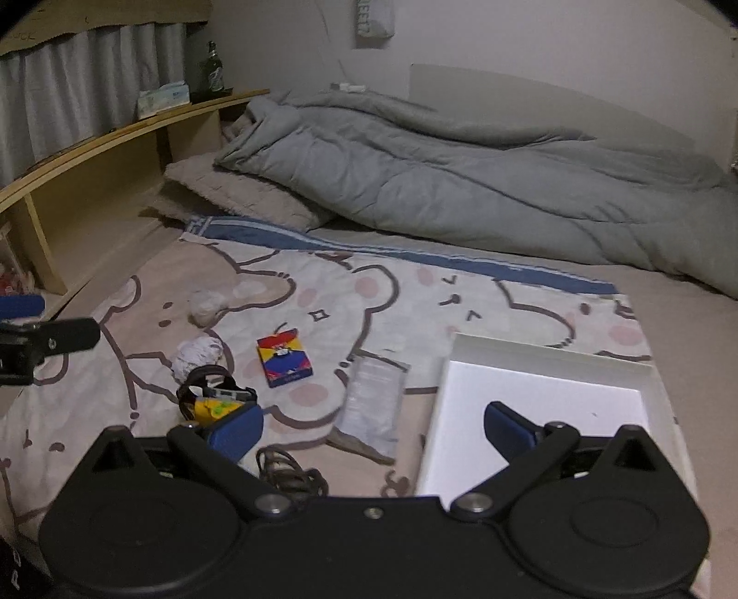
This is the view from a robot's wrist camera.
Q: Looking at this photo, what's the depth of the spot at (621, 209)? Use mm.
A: Close to 643 millimetres.
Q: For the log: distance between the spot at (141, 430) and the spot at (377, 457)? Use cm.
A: They're about 30.0 centimetres apart.
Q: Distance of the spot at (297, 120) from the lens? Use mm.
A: 729 millimetres, roughly.
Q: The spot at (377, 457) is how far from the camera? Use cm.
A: Approximately 35.0 centimetres.
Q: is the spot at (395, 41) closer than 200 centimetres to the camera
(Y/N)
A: Y
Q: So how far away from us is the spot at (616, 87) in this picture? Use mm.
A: Around 787 millimetres.
